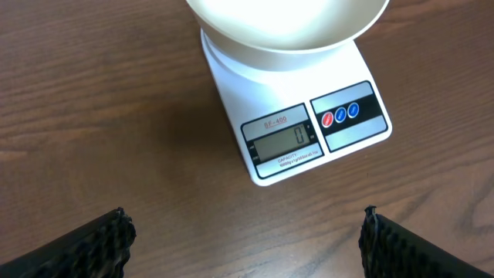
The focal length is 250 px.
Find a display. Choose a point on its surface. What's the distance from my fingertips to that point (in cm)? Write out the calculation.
Where the fingertips would meet: at (246, 228), depth ≈ 9.5 cm
Display: at (287, 140), depth ≈ 24.0 cm
Forward = object depth − fingertip depth = 24.0 − 9.5 = 14.5 cm
Right of the fingertips ≈ 3.8 cm
Down from the fingertips ≈ -3.3 cm
Distance = √(forward² + right² + down²) = √(14.5² + 3.8² + (-3.3)²) = 15.3 cm
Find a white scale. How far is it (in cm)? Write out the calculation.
Location: (307, 114)
Edge pixels: (227, 111), (363, 59)
Span in the image = √((363 − 227)² + (111 − 59)²) = 146 px
Real span ≈ 15.1 cm
Distance = focal length × real span / span in the image = 250 × 15.1 / 146 = 25.9 cm
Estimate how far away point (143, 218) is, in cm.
23.3
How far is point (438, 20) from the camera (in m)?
0.30
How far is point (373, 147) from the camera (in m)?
0.26
